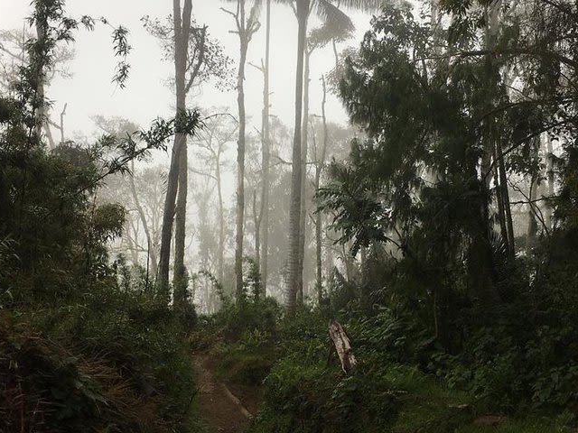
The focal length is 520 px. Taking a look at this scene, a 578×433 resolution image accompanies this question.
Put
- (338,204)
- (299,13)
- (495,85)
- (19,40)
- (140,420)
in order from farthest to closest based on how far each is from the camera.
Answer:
(19,40) → (299,13) → (495,85) → (338,204) → (140,420)

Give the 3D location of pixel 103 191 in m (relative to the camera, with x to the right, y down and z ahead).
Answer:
(-14.01, -1.88, 39.66)

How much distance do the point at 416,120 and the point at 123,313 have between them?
5692 millimetres

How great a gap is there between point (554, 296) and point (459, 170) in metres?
2.51

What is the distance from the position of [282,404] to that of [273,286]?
38.8m

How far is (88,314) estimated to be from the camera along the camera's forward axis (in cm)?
645

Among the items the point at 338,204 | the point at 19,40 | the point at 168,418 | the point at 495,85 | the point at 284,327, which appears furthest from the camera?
the point at 19,40

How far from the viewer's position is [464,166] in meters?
8.69

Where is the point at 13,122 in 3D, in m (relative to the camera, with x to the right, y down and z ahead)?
(-4.65, -1.60, 8.90)

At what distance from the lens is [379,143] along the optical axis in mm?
9686

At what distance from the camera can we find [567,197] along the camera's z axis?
303 inches

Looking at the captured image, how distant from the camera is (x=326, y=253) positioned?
141ft

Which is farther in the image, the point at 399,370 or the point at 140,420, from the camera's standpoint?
the point at 399,370

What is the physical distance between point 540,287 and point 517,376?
203cm

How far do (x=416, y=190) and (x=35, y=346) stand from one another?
717 cm

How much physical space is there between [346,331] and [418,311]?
1.63 meters

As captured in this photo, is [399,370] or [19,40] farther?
[19,40]

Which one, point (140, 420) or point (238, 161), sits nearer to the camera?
point (140, 420)

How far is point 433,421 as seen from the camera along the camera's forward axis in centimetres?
582

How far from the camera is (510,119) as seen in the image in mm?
9267

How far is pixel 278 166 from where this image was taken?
4514 cm

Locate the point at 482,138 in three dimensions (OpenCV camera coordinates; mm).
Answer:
(3456, -1393, 9259)

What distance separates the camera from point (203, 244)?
166 feet
